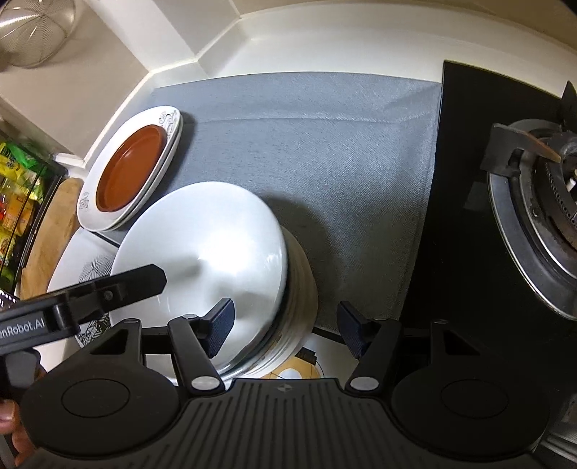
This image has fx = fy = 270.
estimated depth of point (x=361, y=94) = 10 in.
point (x=508, y=204) → point (x=489, y=104) length = 5 in.
sensor-to-point (x=82, y=209) distance = 13 in.
greater camera distance (point (x=508, y=204), point (x=489, y=104)) = Point (x=489, y=104).
point (x=342, y=53) distance from lens = 12 in.
direct distance point (x=82, y=209)–point (x=272, y=175) = 13 in.
lens-to-point (x=272, y=175) distance = 10 in.
viewer distance to point (x=338, y=87) = 11 in.
